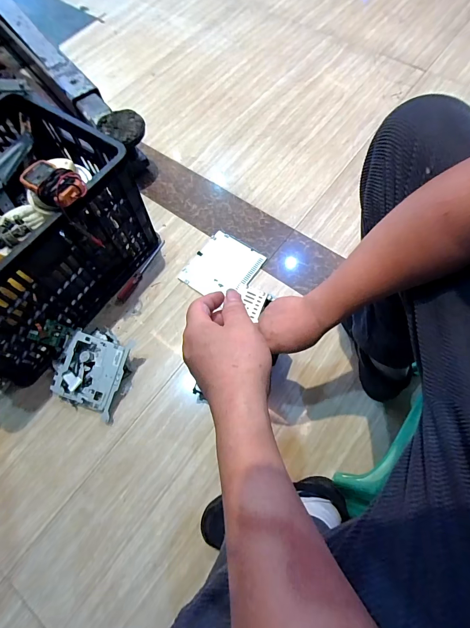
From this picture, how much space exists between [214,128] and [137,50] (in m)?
0.566

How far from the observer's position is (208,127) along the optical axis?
1.018 metres

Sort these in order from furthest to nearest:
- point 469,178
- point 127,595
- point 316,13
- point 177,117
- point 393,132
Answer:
point 316,13 > point 177,117 > point 127,595 > point 393,132 > point 469,178

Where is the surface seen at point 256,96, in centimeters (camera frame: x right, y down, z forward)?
(7.5, -74.0, 107.8)

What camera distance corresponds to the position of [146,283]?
2.652 ft

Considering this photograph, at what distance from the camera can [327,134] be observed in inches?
39.42

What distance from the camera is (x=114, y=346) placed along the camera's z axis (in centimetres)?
68.1

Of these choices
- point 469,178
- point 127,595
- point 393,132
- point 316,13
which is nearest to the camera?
point 469,178

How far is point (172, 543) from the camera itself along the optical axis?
1.983ft

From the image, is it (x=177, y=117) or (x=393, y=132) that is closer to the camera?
(x=393, y=132)

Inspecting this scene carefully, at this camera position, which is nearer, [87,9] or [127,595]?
[127,595]

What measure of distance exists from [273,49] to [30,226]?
1.156 m

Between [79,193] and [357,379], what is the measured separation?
0.656 m

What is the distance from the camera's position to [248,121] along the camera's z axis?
3.349 feet

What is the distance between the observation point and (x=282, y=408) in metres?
0.675

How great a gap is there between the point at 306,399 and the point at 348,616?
0.522 m

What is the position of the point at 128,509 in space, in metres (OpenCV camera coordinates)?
(-0.213, 0.390, 0.630)

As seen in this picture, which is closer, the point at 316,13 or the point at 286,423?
the point at 286,423

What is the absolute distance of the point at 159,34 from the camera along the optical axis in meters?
1.234

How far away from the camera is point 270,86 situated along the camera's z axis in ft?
3.573

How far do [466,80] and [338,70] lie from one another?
1.433 ft

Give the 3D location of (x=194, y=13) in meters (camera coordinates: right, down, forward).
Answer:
(-0.169, -1.242, 1.309)

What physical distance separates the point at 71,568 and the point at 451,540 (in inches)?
26.67
